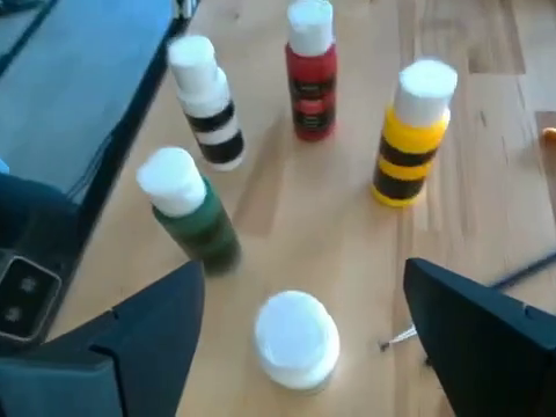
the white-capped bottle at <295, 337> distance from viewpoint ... 12.9 cm.
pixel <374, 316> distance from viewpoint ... 22.4 cm.
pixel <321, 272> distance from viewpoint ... 24.2 cm.
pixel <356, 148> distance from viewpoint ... 28.7 cm.
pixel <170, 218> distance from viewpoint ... 18.3 cm.
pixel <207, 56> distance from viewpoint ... 21.3 cm.
